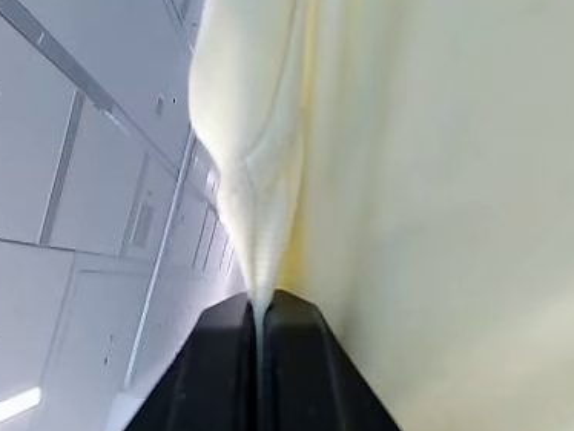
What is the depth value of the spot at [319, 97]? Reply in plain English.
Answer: 100 mm, roughly.
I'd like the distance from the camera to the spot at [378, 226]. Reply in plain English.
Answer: That's 96 mm.
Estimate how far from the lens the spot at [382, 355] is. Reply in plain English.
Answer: 93 mm, roughly.
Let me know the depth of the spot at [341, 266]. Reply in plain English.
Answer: It's 92 mm away.
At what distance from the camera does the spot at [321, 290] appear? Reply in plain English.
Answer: About 89 mm from the camera.
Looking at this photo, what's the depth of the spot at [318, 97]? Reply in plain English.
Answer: I'd estimate 100 mm.
